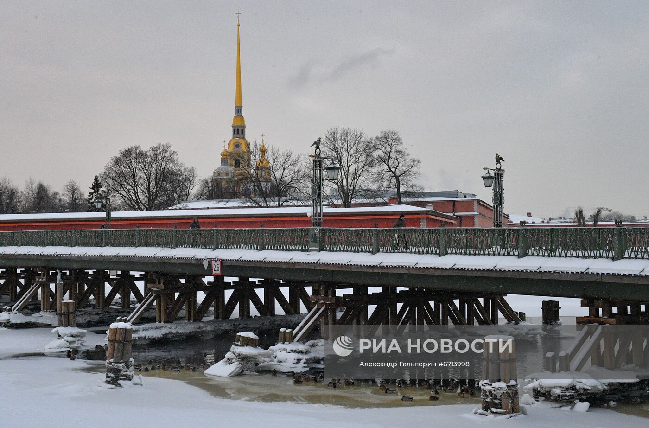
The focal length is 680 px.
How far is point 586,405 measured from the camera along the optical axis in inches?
511

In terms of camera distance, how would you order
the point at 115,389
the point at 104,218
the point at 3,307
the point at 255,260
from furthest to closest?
the point at 104,218, the point at 3,307, the point at 255,260, the point at 115,389

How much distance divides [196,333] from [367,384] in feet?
36.4

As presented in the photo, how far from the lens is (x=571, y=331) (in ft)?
86.6

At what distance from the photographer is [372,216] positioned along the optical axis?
31516mm

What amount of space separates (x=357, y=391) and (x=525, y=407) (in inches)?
167

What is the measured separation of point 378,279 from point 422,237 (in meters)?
1.76

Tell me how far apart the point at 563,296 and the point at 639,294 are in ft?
5.42

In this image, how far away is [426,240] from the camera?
16.9m

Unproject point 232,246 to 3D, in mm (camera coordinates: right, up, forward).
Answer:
(-3046, -1089, 22422)

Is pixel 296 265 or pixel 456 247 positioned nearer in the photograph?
pixel 456 247

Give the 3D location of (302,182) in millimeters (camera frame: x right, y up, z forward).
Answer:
(-2020, 2954, 63469)

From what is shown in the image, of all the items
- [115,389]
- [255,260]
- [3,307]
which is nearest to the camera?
[115,389]

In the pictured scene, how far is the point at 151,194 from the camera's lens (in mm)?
78000

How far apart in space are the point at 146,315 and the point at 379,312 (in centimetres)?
1406

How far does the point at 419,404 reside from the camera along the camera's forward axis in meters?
14.2

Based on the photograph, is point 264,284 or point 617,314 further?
point 264,284

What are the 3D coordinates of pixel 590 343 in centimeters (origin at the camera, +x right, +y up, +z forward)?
(556, -270, 1416)

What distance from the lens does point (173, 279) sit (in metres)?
25.9

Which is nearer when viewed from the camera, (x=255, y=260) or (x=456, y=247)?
(x=456, y=247)

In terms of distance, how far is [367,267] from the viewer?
57.6ft

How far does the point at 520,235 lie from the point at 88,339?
1712 centimetres

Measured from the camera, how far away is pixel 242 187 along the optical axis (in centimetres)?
7744
